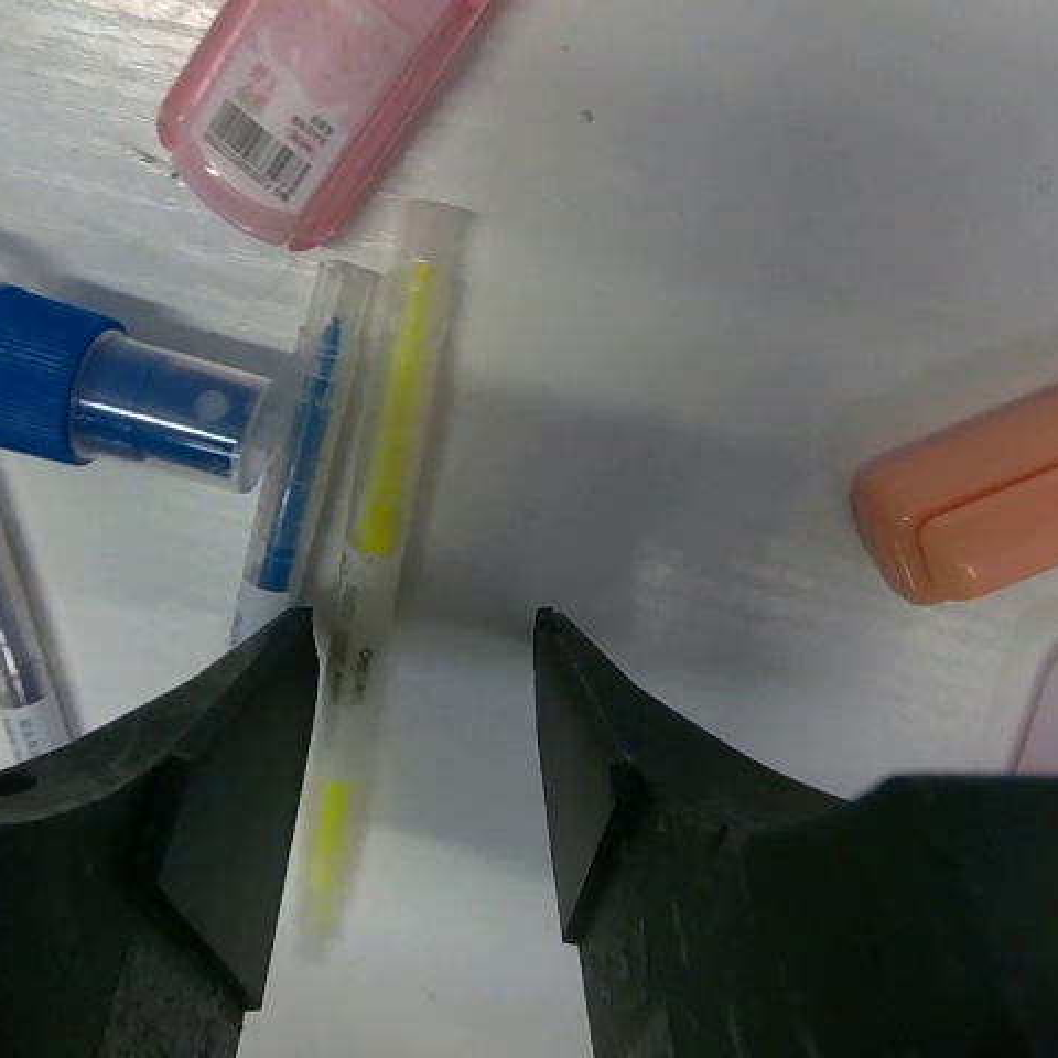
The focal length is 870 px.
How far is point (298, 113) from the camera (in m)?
0.11
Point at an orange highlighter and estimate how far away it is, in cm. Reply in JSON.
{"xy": [1021, 490], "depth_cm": 11.8}
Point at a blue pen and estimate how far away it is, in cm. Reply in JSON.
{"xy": [292, 494], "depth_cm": 14.2}
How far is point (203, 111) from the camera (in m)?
0.11
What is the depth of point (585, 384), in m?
0.13
